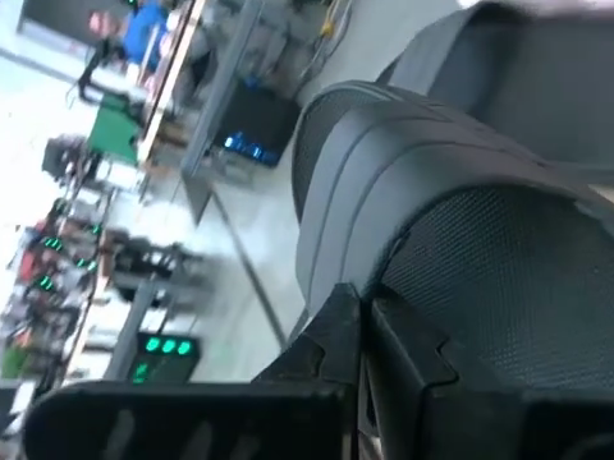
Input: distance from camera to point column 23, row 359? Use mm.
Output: Around 3207 mm.
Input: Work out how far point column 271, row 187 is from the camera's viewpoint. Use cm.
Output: Roughly 281.0 cm from the viewpoint.
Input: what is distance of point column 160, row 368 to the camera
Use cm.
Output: Looks like 307.3 cm.
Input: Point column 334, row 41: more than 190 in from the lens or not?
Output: No.
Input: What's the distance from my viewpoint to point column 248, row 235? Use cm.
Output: It's about 289.6 cm away.
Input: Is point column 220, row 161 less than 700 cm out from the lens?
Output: Yes.
